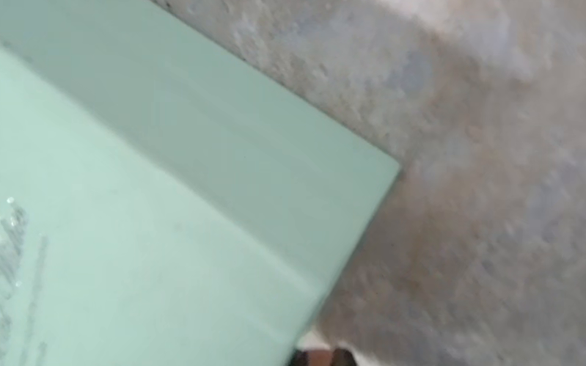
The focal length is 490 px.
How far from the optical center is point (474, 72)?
0.08 m

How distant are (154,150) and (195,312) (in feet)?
0.07

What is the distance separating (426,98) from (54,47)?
0.06 metres

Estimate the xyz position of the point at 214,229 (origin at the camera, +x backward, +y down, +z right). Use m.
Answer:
(-0.071, 0.005, -0.011)

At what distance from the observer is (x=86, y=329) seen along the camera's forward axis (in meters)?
0.09

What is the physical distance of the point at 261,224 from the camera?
7.0cm

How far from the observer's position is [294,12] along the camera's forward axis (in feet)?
0.29

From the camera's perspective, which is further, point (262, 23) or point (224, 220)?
point (262, 23)

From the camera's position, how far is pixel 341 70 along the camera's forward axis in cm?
8.8

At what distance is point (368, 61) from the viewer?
8.5 centimetres

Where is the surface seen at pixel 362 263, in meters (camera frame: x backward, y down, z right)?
(-0.102, 0.014, 0.014)

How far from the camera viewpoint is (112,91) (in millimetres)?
80

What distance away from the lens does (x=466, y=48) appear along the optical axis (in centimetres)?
7.7

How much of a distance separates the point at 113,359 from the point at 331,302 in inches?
1.67

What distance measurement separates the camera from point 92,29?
0.09 m

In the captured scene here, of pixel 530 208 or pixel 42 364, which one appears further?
pixel 42 364

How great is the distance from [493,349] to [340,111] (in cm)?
5.0

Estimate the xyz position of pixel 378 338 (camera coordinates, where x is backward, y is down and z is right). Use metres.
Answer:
(-0.107, 0.029, 0.018)

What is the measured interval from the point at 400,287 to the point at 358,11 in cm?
5.0

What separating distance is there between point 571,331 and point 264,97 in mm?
66
